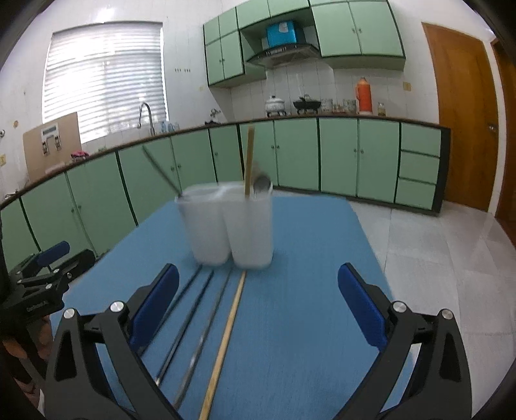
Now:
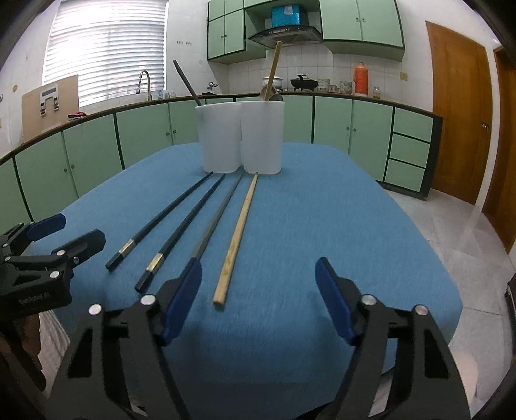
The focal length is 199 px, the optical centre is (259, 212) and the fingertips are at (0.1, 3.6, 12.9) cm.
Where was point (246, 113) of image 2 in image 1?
[229, 211]
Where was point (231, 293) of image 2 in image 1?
out of view
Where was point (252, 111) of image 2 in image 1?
[234, 210]
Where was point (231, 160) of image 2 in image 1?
[220, 250]
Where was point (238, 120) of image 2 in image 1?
[220, 216]
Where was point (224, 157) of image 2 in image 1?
[212, 248]
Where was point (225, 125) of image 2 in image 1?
[209, 220]
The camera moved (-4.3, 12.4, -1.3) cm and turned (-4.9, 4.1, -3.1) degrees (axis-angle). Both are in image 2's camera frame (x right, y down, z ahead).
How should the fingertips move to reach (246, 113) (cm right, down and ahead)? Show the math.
Same point in image 1: (229, 211)
Lens distortion: too large to triangulate
Estimated depth ~ 28.3 cm
Right of the camera ~ -2.0 cm
Down from the camera ~ -15.3 cm
From the fingertips = (right, down, depth) - fingertips = (-2.0, -15.3, 28.3) - (0.1, 3.6, 12.9) = (-2.1, -18.9, 15.4) cm
Between the fingers? no
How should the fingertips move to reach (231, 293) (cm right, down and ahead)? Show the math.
Same point in image 1: out of view, so can't triangulate
Estimated depth ~ 13.0 cm
Right of the camera ~ -1.9 cm
Down from the camera ~ 5.7 cm
From the fingertips = (right, down, depth) - fingertips = (-1.9, 5.7, 13.0) - (0.1, 3.6, 12.9) = (-2.0, 2.1, 0.1) cm
Between the fingers? no
